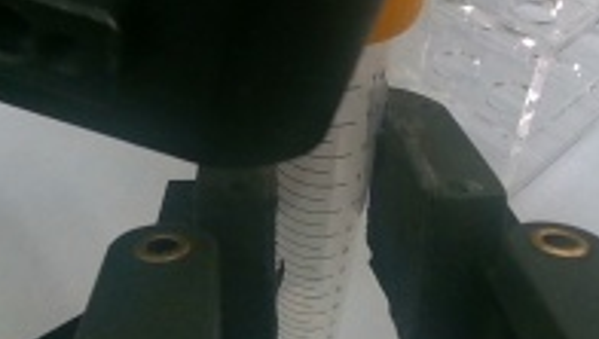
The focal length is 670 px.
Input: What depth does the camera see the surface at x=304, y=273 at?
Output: 4.3 inches
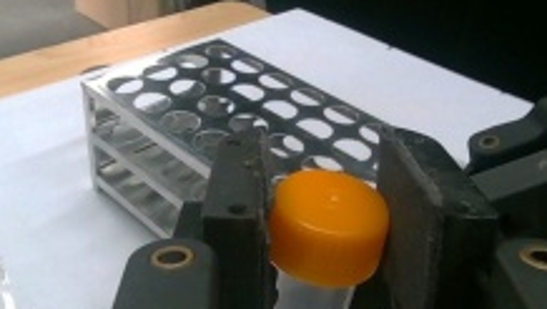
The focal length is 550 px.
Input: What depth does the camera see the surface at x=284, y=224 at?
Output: 3.5 inches
